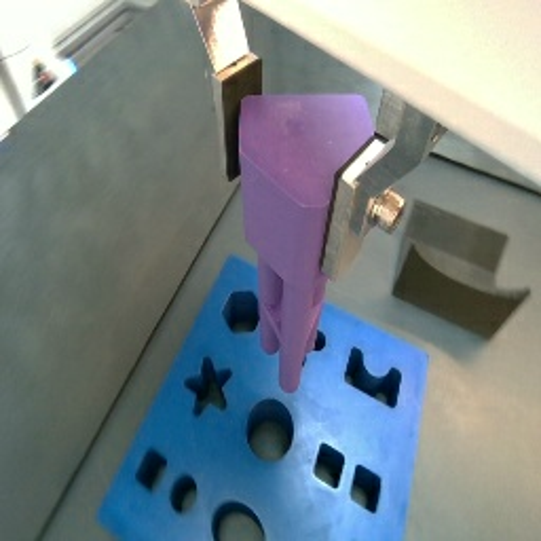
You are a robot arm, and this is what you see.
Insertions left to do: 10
What is the depth value of point (250, 383)? Roughly is fine.
About 12 inches.
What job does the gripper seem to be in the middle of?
Inserting a pronged peg into a board
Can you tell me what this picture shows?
A metal gripper holds a purple pronged piece above a blue board with shaped holes, while a grey block with a curved cut-out sits off to the right.
Kindly provide the distance between the blue board @ (220, 444) and point (165, 271). Roughly is fine.
About 7 inches.
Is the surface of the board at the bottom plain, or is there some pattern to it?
It is broken up by cut-out holes in various shapes, including circles, rounded squares and a star.
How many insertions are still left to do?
10 insertions
